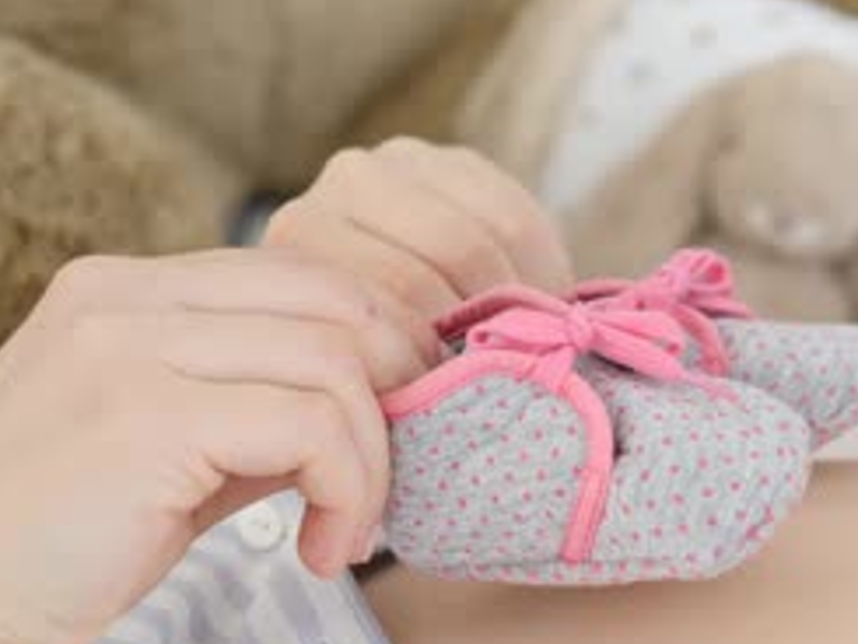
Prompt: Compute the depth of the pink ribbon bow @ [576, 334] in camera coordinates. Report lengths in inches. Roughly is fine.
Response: 23 inches

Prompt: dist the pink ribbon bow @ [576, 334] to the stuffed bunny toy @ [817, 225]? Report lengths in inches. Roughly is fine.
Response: 13 inches

